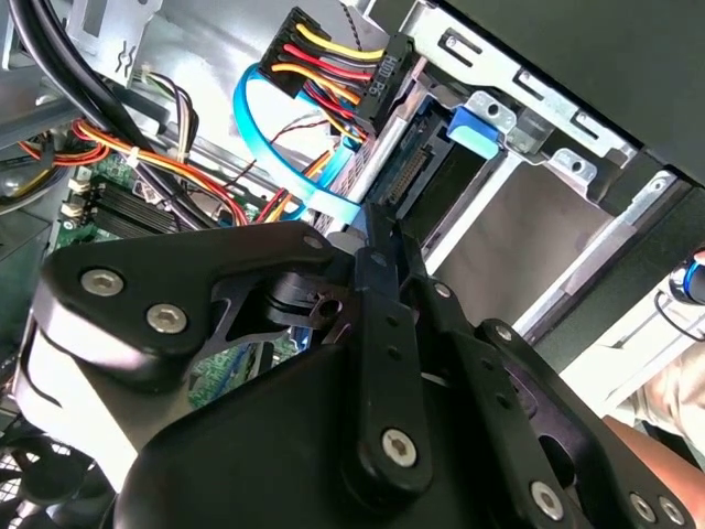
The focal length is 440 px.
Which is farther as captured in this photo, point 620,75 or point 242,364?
point 242,364

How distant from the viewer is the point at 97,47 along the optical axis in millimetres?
217

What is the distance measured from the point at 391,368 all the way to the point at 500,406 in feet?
0.073

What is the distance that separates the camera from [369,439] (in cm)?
6.3

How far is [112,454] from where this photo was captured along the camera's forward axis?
66 millimetres

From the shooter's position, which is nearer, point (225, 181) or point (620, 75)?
point (620, 75)

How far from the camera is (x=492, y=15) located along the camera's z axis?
0.111m

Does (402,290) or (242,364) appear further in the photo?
(242,364)

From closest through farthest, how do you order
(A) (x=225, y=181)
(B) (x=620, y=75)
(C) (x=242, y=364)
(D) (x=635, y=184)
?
1. (B) (x=620, y=75)
2. (D) (x=635, y=184)
3. (A) (x=225, y=181)
4. (C) (x=242, y=364)

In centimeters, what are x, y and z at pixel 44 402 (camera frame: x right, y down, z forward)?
(-5.4, 2.5, 7.6)

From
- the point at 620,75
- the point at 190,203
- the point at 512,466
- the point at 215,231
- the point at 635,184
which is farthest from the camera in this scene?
the point at 190,203

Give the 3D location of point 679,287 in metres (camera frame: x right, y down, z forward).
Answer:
(0.258, 0.020, 0.339)

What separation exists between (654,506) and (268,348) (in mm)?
281

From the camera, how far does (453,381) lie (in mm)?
92

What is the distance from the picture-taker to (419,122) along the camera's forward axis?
152 mm

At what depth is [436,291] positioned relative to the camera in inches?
4.74

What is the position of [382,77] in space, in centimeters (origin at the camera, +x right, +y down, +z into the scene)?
(0.9, -5.2, 12.1)

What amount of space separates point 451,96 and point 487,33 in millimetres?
24

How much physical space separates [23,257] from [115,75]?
0.166 metres

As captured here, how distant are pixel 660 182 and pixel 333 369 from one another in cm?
12.5

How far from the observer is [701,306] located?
1.181 feet

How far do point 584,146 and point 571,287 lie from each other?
5.0cm

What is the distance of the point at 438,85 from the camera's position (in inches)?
5.56
